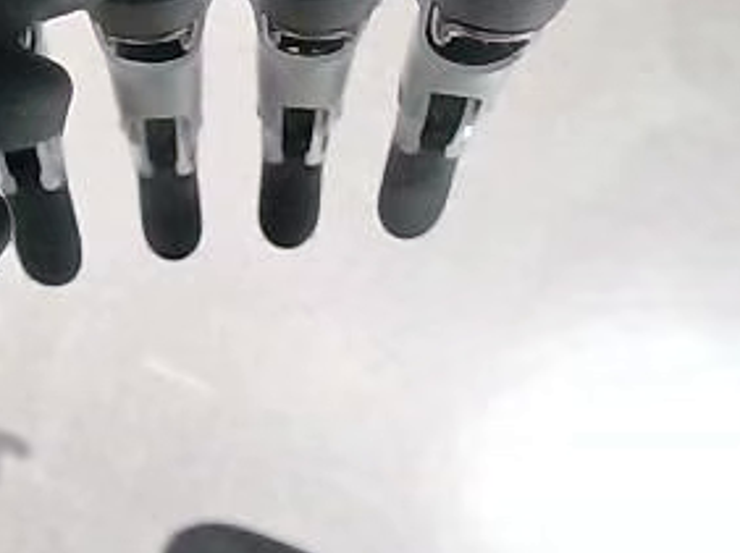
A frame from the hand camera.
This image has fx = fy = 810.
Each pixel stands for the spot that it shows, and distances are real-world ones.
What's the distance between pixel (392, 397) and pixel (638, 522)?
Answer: approximately 7 inches
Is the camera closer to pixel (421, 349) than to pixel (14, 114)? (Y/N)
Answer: N
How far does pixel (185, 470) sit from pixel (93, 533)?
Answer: approximately 3 inches
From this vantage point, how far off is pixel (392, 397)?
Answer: approximately 21 inches
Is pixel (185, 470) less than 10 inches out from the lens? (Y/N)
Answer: N
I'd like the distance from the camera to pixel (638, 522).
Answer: approximately 21 inches
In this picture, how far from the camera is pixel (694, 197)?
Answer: approximately 23 inches
